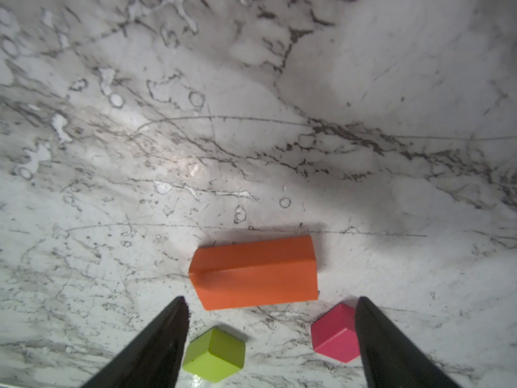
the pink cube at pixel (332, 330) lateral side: Right
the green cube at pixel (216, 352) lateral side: Left
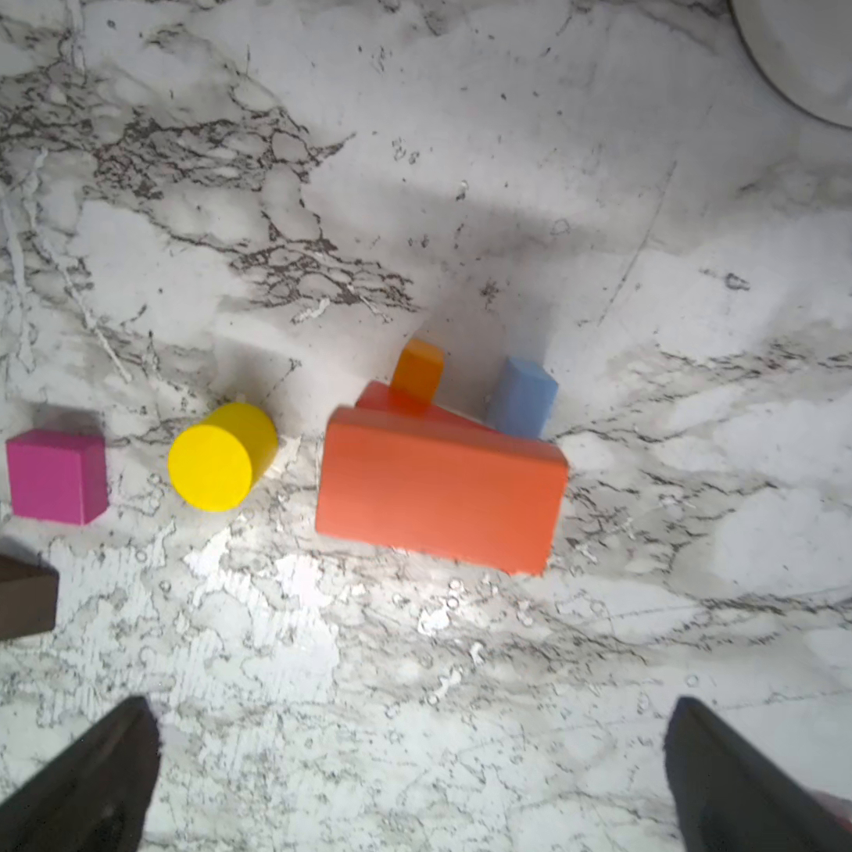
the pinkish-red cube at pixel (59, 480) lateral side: Left
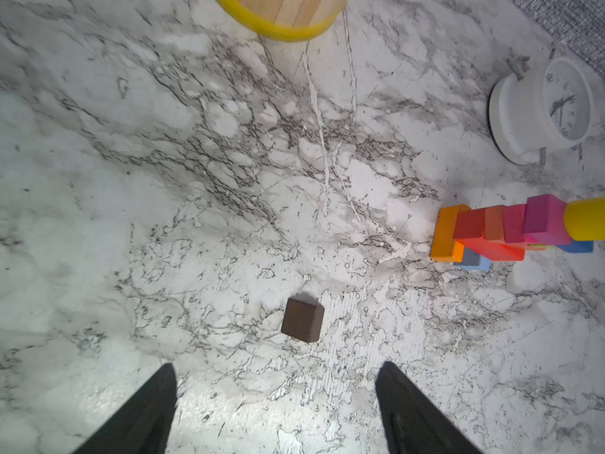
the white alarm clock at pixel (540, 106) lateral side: Right
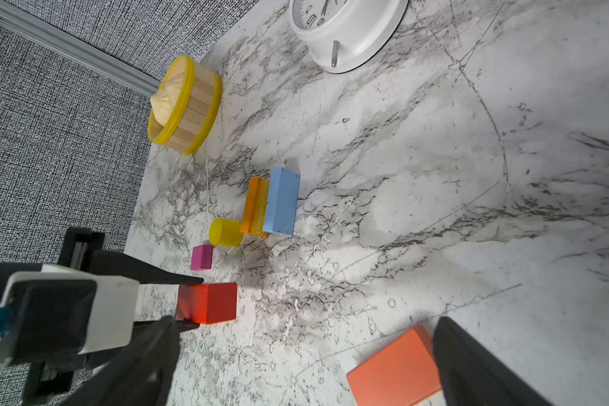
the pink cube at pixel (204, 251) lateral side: Left
